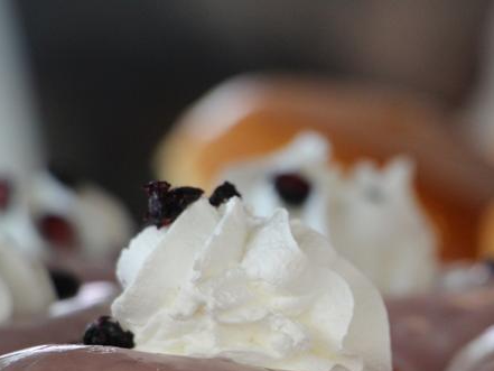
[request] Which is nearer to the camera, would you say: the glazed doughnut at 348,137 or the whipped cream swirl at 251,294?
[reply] the whipped cream swirl
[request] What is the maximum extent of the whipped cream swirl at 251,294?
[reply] 41 millimetres
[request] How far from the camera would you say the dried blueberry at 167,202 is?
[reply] 272 millimetres
